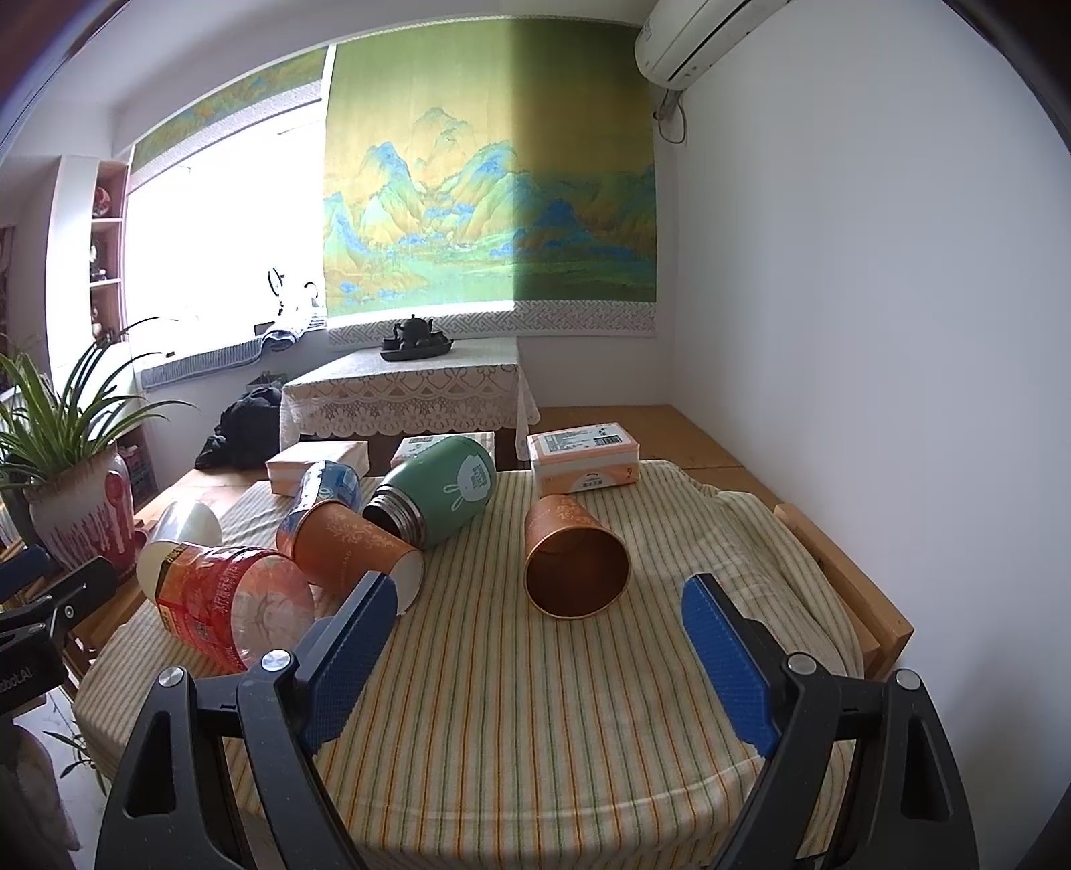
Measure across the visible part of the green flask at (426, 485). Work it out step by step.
Physical size ≈ 7.5 cm
Edge pixels: (408, 459), (457, 530)
Apparent size = √((457 - 408)² + (530 - 459)²) = 86 px
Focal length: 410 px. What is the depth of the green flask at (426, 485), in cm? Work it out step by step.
Distance = focal length × physical size / apparent size = 410 × 7.5 / 86 = 35.8 cm
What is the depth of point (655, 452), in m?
1.37
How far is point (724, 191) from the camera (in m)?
1.09
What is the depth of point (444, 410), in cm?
110.5
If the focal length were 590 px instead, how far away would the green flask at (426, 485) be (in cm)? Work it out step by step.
Distance = focal length × physical size / apparent size = 590 × 7.5 / 86 = 51.5 cm
